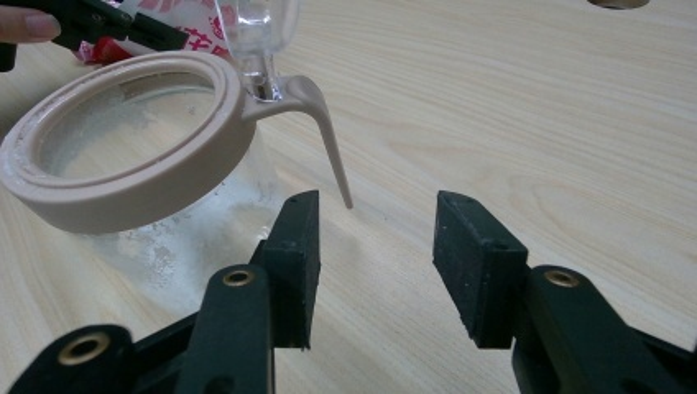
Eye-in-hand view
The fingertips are 66 mm off the table.
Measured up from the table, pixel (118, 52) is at 20 mm.
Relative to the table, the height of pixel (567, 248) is 0 mm.
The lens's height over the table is 156 mm.
